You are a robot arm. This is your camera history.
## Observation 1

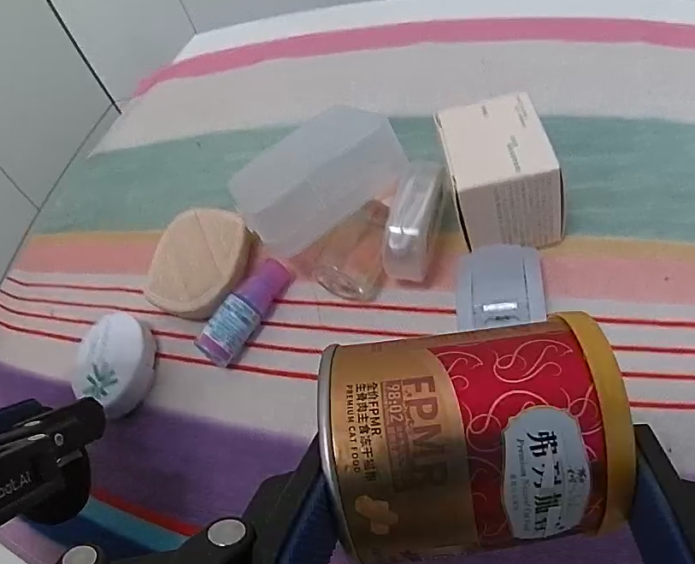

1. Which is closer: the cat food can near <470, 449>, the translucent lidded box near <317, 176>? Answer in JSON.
{"answer": "cat food can"}
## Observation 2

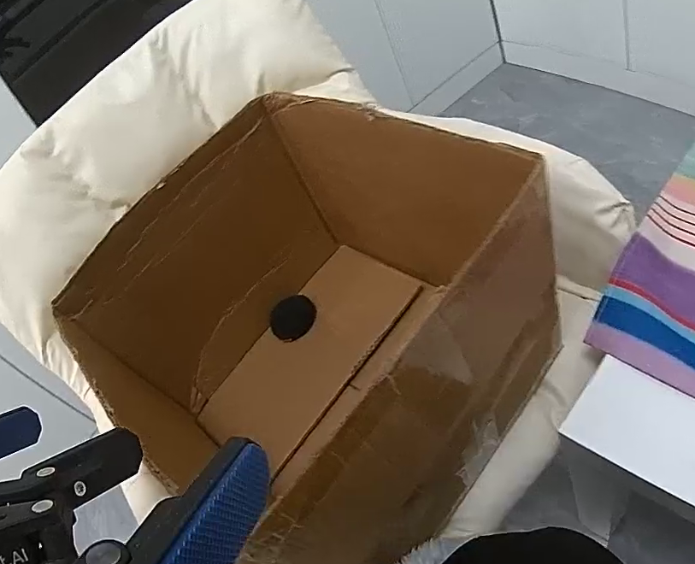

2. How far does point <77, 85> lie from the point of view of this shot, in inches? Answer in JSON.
{"answer_in": 33.3}
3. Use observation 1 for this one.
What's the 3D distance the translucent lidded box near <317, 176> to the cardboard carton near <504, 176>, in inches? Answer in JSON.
{"answer_in": 3.6}
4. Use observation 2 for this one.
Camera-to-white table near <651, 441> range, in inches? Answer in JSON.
{"answer_in": 12.6}
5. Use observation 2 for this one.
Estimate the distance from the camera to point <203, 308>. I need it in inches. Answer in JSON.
{"answer_in": 20.7}
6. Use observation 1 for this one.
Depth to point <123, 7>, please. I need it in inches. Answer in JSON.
{"answer_in": 40.7}
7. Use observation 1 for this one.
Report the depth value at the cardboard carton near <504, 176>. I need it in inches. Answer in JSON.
{"answer_in": 7.5}
